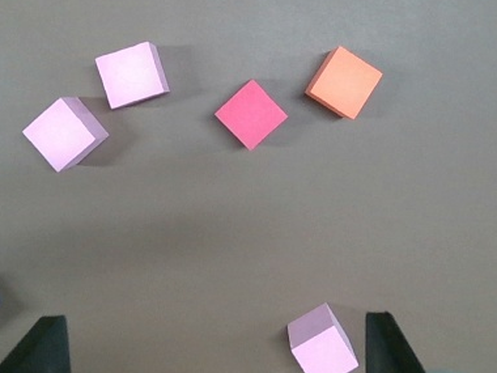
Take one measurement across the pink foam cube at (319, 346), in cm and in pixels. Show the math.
Actual size ≈ 6.6 cm
Opposite edges: (296, 360), (344, 333)
Size in the image = √((344 − 296)² + (360 − 333)²) = 55 px
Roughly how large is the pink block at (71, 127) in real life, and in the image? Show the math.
Actual size ≈ 7.1 cm
Opposite edges: (42, 153), (89, 112)
Size in the image = √((89 − 42)² + (153 − 112)²) = 62 px
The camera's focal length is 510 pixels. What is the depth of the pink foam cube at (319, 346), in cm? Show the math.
Depth = focal length × actual size / size in the image = 510 × 6.6 / 55 = 61.2 cm
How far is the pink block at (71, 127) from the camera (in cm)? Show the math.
Depth = focal length × actual size / size in the image = 510 × 7.1 / 62 = 58.4 cm
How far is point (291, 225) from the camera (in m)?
0.647
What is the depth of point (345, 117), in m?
0.590
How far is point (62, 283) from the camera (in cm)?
64.9
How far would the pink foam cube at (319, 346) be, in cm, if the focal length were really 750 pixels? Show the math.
Depth = focal length × actual size / size in the image = 750 × 6.6 / 55 = 90.0 cm
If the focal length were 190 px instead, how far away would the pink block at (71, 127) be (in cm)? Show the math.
Depth = focal length × actual size / size in the image = 190 × 7.1 / 62 = 21.8 cm
